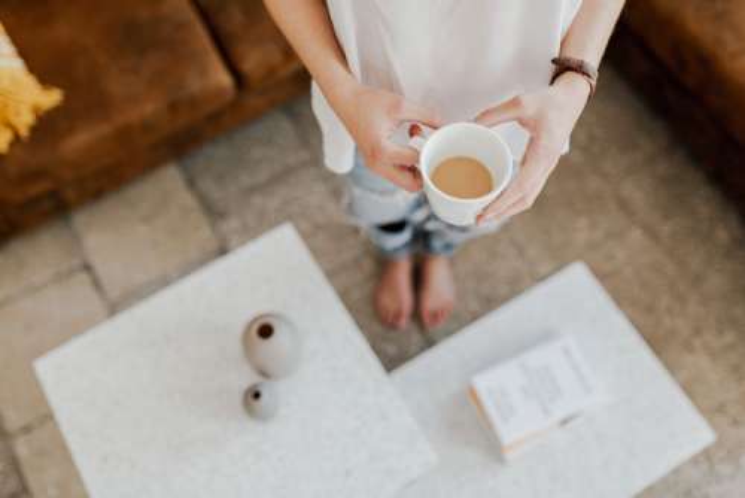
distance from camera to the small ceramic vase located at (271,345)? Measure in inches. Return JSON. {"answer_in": 51.3}
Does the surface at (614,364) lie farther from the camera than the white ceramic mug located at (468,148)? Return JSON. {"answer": true}
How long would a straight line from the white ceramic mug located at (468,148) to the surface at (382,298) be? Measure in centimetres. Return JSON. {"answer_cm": 65.5}
